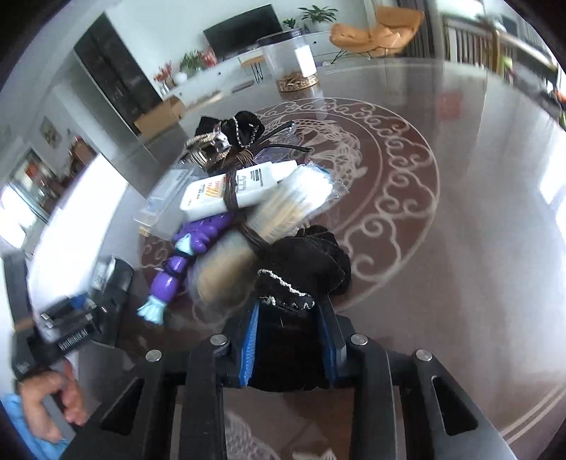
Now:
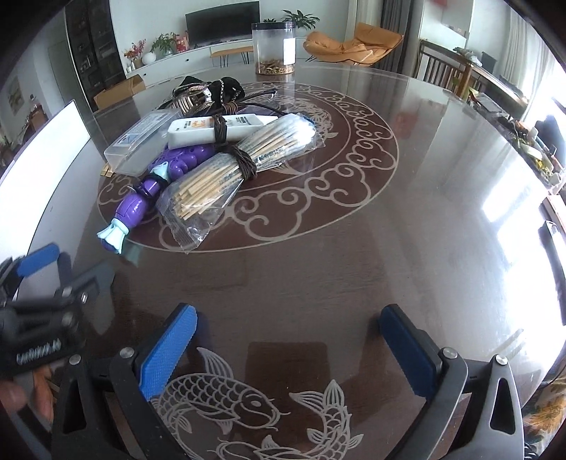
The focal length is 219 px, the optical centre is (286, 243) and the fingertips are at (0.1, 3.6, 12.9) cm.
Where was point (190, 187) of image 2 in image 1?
[208, 274]
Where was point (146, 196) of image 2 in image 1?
[175, 274]
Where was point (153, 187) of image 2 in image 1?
[180, 264]
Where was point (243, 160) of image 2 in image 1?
[252, 241]
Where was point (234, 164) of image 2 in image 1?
[245, 246]
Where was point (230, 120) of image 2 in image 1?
[244, 176]
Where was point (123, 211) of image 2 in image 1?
[156, 289]
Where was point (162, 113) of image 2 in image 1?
[181, 170]
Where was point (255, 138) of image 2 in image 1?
[263, 210]
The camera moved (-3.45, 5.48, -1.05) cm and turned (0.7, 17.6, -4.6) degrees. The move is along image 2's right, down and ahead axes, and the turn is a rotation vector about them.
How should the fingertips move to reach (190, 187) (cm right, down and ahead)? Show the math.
Same point in image 1: (208, 274)
Lens distortion: too large to triangulate
Estimated depth ≈ 13.2 cm
Right of the camera ≈ -6.3 cm
Down from the camera ≈ -3.7 cm
Offset = (right, down, depth) − fingertips = (-6.3, -3.7, 13.2) − (0.1, 3.6, 12.9) = (-6.4, -7.3, 0.3) cm
If I closed now, would that point be between the fingertips? no
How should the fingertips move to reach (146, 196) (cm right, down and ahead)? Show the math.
Same point in image 1: (175, 274)
Lens distortion: too large to triangulate
Estimated depth ≈ 14.1 cm
Right of the camera ≈ -10.7 cm
Down from the camera ≈ -3.6 cm
Offset = (right, down, depth) − fingertips = (-10.7, -3.6, 14.1) − (0.1, 3.6, 12.9) = (-10.8, -7.2, 1.2) cm
If I closed now, would that point be between the fingertips? no
